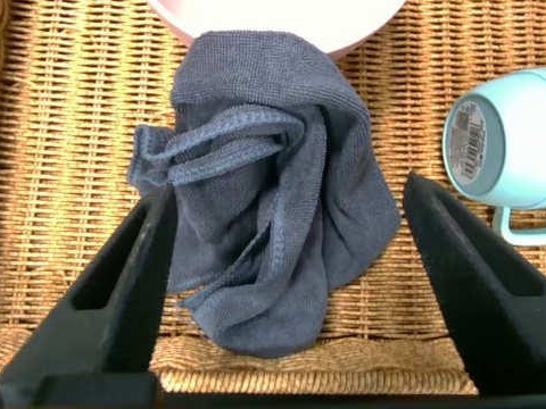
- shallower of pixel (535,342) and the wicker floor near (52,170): pixel (535,342)
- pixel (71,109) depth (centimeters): 22
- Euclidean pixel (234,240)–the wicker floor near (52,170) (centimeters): 13
